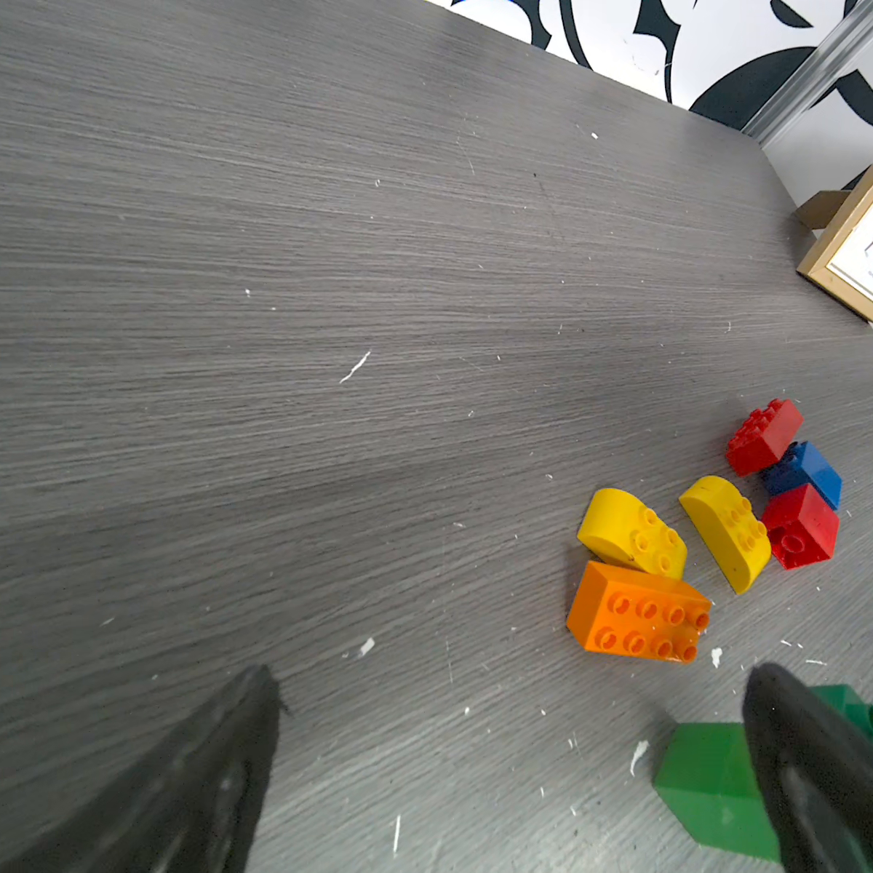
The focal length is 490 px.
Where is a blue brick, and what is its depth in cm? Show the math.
Position in the image: (803, 468)
Opposite edges: (774, 465), (842, 480)
Size in pixels = √((842 - 774)² + (480 - 465)²) = 70 px
True size ≈ 5.2 cm
Depth = focal length × true size / size in pixels = 490 × 5.2 / 70 = 36.4 cm
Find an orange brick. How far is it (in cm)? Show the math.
Position in the image: (638, 613)
Opposite edges: (574, 602), (703, 629)
Size in pixels = √((703 - 574)² + (629 - 602)²) = 132 px
True size ≈ 6.3 cm
Depth = focal length × true size / size in pixels = 490 × 6.3 / 132 = 23.4 cm
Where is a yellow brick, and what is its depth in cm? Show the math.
Position in the image: (720, 511)
Opposite edges: (706, 545), (753, 516)
Size in pixels = √((753 - 706)² + (545 - 516)²) = 55 px
True size ≈ 3.5 cm
Depth = focal length × true size / size in pixels = 490 × 3.5 / 55 = 31.2 cm
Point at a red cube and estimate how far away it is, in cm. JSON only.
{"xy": [798, 519], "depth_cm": 30.9}
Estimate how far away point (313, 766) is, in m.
0.162
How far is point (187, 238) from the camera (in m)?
0.219
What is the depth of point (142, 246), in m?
0.207
